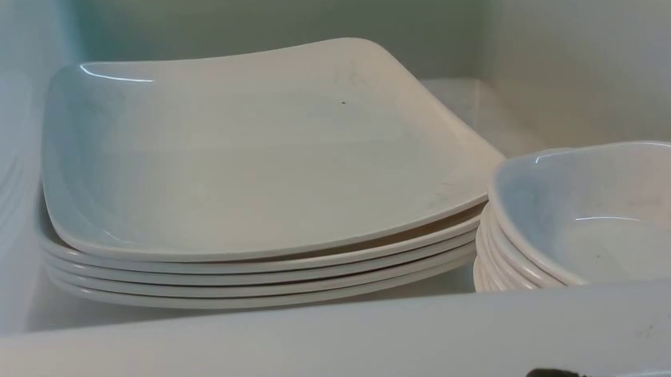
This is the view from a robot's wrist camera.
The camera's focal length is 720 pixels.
distance camera point 334,92
=> Roughly 47.1 centimeters.
From where the camera stands, is point 239,14 or point 323,143 closer?
=> Closer: point 323,143
whether point 495,153 is farther from the viewer than point 292,132
Write 1 for yes and 0 for no.
=> 0
How far is point 376,321 from where the picture was taken?
=> Approximately 11.9 centimeters.
Please give distance of point 239,14 from point 376,321.
=> I'd say 47.1 centimeters.
what is distance between point 334,92 and point 377,2
=> 12.5 centimeters or so.
Has point 377,2 got more than 40 centimeters of space between it and the camera? Write 1 for yes and 0 for no.
=> 1
